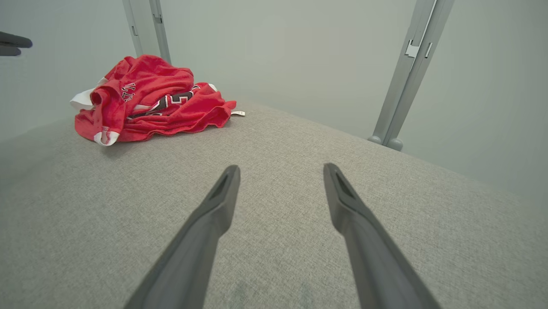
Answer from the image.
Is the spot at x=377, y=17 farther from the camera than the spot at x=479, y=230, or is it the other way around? spot at x=377, y=17
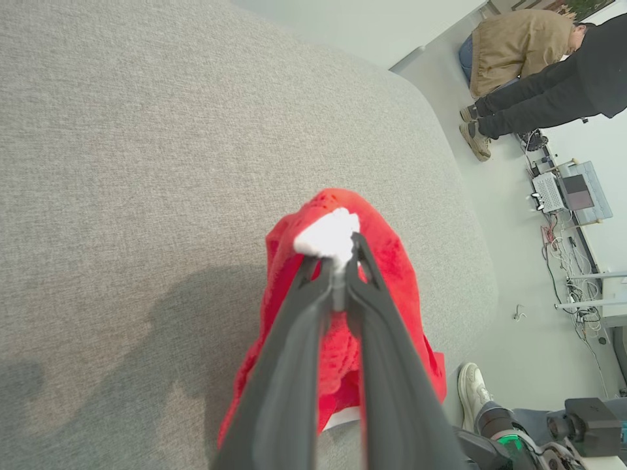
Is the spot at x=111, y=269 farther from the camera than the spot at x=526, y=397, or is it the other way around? spot at x=526, y=397
